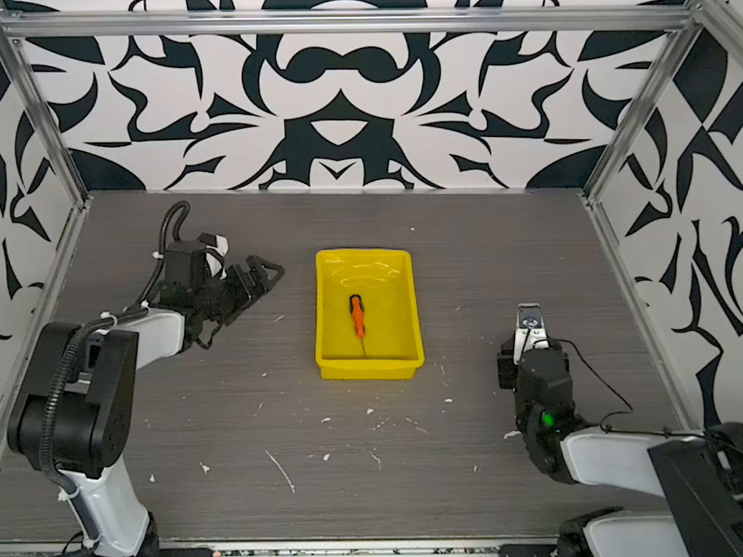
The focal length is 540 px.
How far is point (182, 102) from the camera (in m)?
1.101
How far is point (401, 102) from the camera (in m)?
1.111
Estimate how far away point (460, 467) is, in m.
0.857
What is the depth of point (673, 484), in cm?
47.4
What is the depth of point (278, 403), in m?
0.921
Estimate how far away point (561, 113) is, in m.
1.130
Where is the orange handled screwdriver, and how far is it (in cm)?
(356, 301), 102.4 cm
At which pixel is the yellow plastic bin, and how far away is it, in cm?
(384, 279), 108.1 cm
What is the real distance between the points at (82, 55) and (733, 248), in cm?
118.0
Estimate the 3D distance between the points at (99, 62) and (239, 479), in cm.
79.0
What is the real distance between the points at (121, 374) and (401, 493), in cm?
52.3
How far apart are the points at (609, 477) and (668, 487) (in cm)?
12.5
